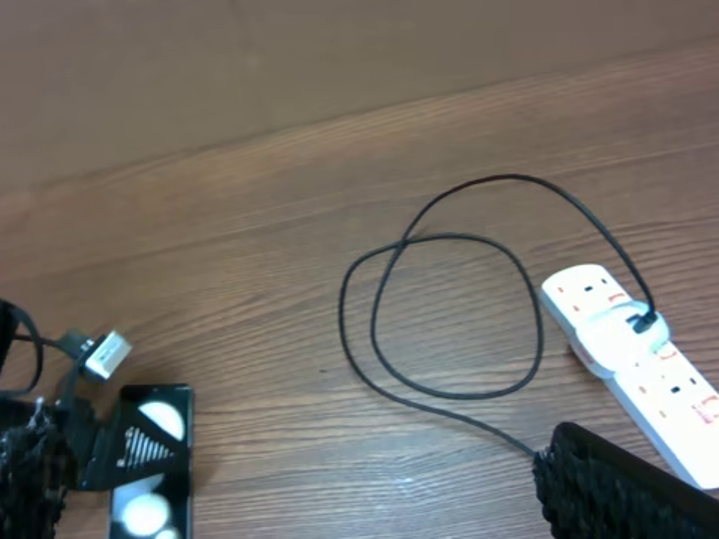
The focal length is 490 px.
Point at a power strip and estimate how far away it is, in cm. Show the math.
Pixel: (701, 436)
Opposite edges: (635, 420), (696, 369)
Size in the image = sqrt((696 - 635)^2 + (420 - 369)^2) = 80 px
Physical size: about 6.8 cm
Depth = focal length * physical size / size in the image = 490 * 6.8 / 80 = 41.6 cm
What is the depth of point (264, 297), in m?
0.55
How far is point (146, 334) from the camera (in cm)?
55.9
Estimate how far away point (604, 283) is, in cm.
45.8
